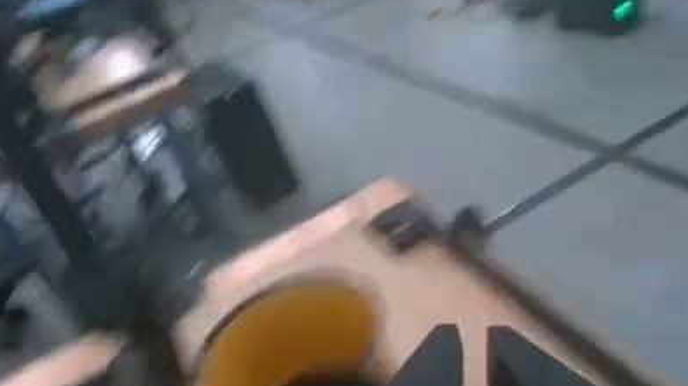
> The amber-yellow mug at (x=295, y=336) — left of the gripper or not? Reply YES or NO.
YES
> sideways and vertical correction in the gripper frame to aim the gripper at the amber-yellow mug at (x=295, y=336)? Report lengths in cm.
8.7 left, 12.0 down
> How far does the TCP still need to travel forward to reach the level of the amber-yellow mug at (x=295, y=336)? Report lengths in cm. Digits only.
24.0
